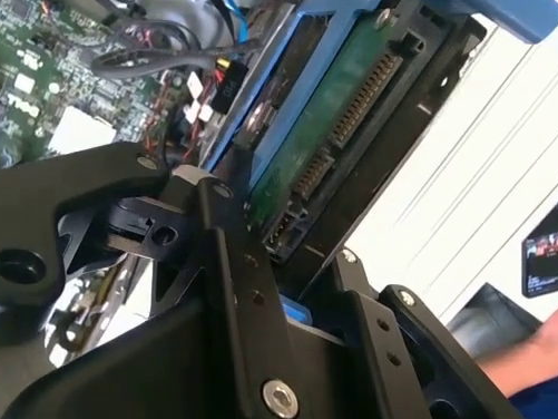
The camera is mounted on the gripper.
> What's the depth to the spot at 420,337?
It's roughly 11.2 centimeters from the lens.
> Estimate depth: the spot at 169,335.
It's 7.4 centimeters away.
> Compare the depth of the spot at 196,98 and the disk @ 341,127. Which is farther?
That would be the spot at 196,98.
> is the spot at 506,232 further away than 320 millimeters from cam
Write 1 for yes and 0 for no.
1
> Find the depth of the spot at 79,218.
That's 9.4 centimeters.
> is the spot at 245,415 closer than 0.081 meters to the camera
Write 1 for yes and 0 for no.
1
